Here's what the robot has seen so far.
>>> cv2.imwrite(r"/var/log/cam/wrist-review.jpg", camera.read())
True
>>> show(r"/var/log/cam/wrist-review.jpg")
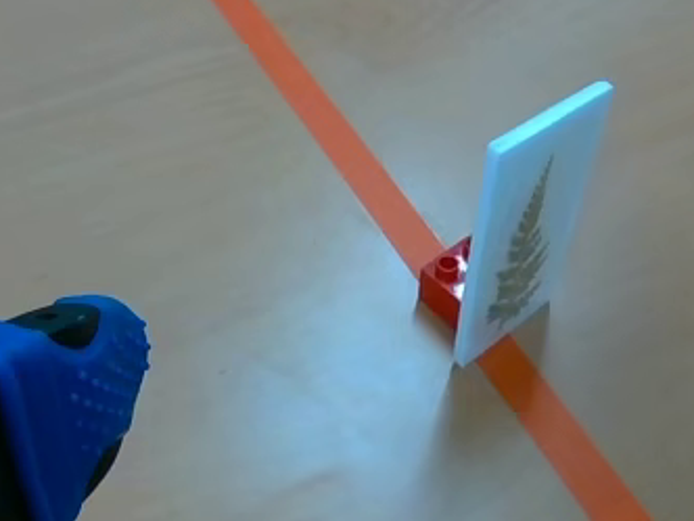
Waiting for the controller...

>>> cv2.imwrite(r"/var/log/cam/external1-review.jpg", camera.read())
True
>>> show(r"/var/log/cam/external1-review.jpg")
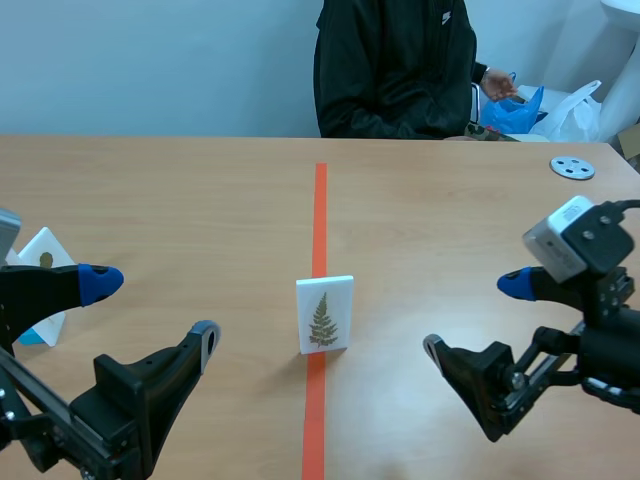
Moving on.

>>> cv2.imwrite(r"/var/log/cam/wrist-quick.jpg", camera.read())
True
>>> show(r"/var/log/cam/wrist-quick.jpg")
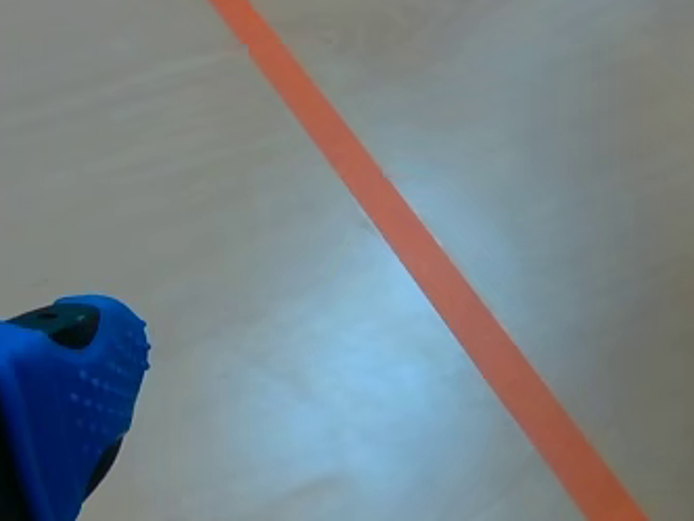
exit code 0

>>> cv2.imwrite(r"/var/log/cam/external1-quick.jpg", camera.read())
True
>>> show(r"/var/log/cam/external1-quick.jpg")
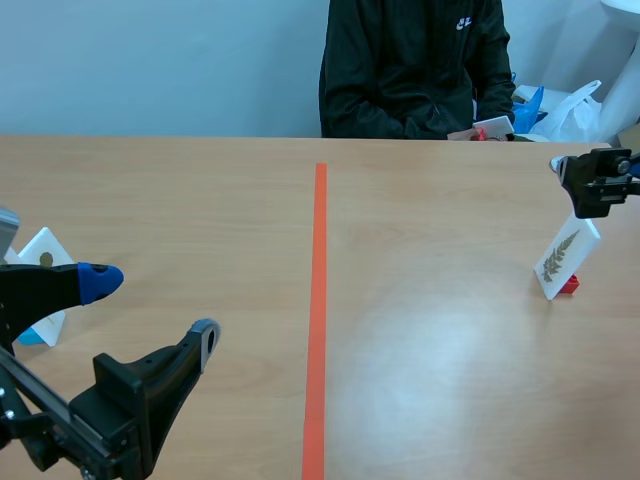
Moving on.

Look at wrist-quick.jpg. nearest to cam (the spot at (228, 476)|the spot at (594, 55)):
spot at (228, 476)
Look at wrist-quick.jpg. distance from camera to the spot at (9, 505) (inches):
3
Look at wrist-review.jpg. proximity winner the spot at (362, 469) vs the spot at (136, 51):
spot at (362, 469)
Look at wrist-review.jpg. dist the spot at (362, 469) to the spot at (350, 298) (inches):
3
